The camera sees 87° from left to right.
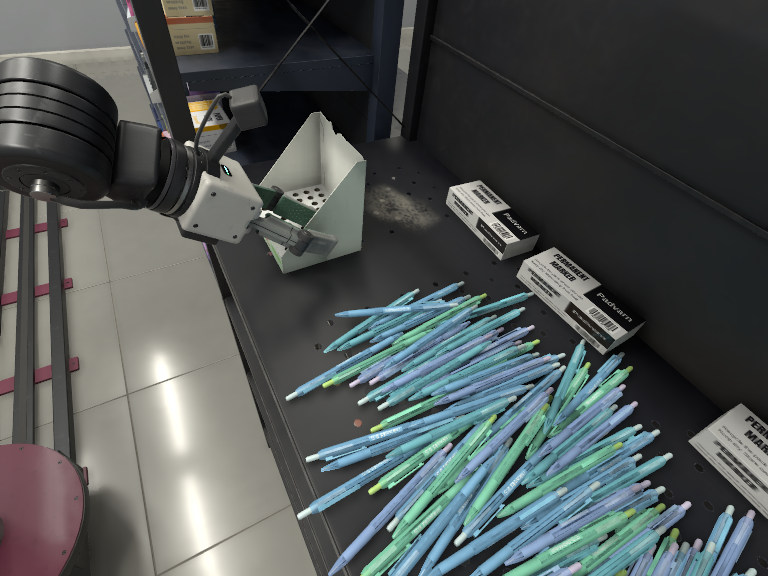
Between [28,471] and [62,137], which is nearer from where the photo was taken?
[62,137]

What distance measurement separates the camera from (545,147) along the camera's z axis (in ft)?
1.702

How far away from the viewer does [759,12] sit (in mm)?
311

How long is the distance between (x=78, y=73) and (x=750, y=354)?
607 millimetres

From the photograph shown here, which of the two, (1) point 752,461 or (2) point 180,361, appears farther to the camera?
(2) point 180,361

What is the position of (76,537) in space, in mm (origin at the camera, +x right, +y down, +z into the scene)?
(-704, 571, 931)

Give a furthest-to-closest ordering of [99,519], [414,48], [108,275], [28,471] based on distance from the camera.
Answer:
1. [108,275]
2. [99,519]
3. [28,471]
4. [414,48]

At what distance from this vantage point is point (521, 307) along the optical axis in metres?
0.494

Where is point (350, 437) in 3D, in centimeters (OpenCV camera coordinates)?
(-3.1, 13.7, 37.2)

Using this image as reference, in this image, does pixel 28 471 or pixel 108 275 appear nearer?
pixel 28 471

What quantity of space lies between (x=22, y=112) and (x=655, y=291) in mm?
573

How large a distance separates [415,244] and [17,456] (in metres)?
1.188

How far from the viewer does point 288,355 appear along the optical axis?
0.425m

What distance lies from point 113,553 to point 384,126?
133.3 centimetres

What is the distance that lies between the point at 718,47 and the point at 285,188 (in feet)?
1.576

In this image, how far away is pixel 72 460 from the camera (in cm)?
114.5

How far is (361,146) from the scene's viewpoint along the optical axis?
734 mm

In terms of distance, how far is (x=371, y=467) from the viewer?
35.0 centimetres

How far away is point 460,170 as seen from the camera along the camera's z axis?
681 millimetres

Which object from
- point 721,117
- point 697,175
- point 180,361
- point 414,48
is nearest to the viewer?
point 721,117

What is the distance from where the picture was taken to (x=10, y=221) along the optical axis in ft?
6.502

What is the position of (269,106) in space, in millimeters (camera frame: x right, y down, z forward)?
(-271, -430, 964)

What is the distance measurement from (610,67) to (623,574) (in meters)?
0.462
